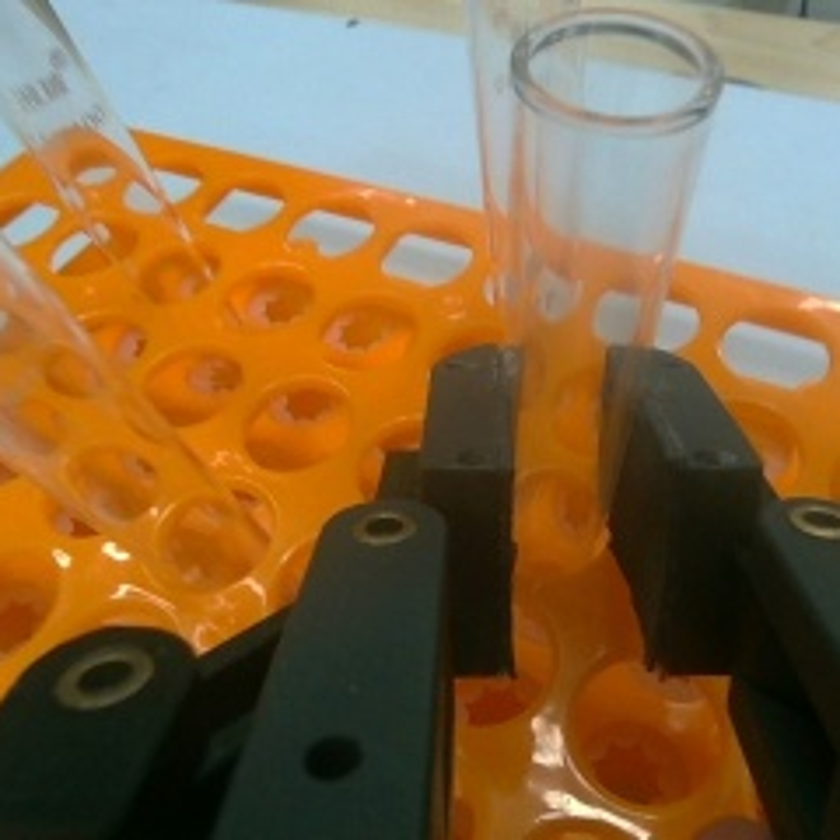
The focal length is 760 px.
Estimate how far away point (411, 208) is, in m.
0.158
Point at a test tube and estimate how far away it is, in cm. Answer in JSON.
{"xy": [5, 40], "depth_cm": 10.2}
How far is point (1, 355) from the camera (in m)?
0.065
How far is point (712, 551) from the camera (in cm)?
7.8
